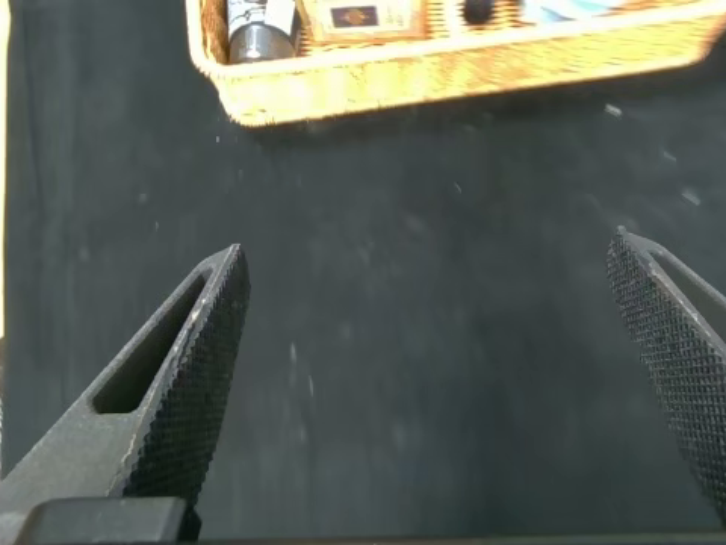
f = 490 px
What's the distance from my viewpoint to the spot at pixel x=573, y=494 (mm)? 320 millimetres.
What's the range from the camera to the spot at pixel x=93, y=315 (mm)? 372 millimetres.
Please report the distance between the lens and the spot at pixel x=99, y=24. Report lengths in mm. 432 millimetres.
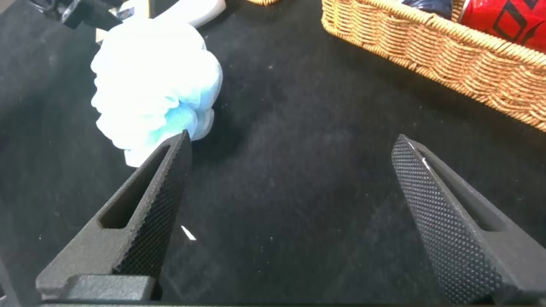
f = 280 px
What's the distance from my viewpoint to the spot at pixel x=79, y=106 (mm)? 404 millimetres.
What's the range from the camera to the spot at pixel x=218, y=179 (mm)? 294 millimetres.
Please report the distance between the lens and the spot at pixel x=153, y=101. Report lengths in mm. 247 millimetres.
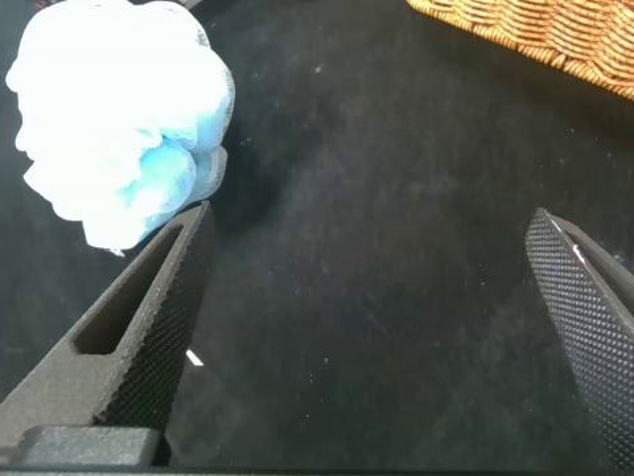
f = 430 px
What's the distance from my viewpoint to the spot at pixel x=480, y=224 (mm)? 232 millimetres.
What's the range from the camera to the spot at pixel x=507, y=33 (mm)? 252 millimetres.
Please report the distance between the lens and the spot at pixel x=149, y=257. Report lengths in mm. 103 millimetres.
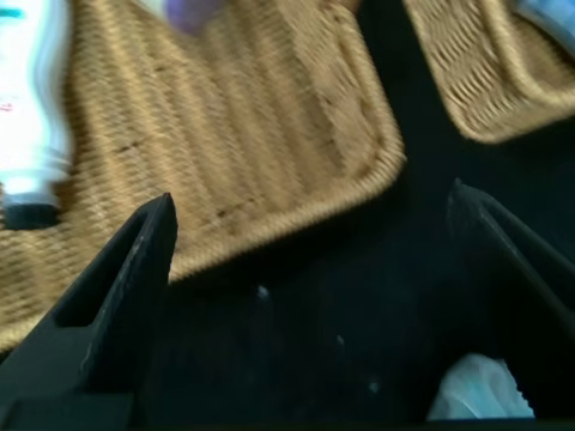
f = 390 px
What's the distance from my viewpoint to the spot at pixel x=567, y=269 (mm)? 83 millimetres.
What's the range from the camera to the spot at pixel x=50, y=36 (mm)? 211 millimetres.
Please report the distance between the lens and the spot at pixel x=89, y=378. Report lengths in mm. 66 millimetres.
